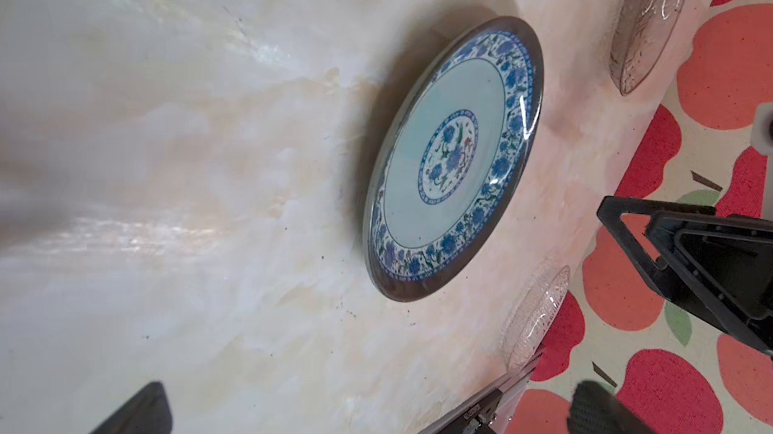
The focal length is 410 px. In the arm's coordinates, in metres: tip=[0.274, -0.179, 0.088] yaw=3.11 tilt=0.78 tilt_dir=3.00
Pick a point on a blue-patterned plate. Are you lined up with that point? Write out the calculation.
Blue-patterned plate: at (451, 160)
Spot straight below the gripper: (207, 233)
Offset right in the picture: about 0.138 m
Offset up in the picture: about -0.027 m (measured parallel to the ground, though from here the point appears above the landing spot)
Picture right, in the arm's axes = (cos(yaw), sin(yaw)) = (cos(3.11), sin(3.11)) = (-1.000, 0.032)
Picture up, in the arm's axes = (-sin(yaw), cos(yaw)) = (-0.032, -1.000)
Move = offset right * picture right + offset up * picture up = 0.138 * (-1.000, 0.032) + (-0.027) * (-0.032, -1.000) = (-0.137, 0.031) m
Goal = tip + move = (0.274, -0.179) + (-0.137, 0.031) = (0.137, -0.148) m
Length of the move = sqrt((-0.137)^2 + 0.031^2) = 0.140 m
Lined up (within 0.02 m)? 0.140 >= 0.02, so no
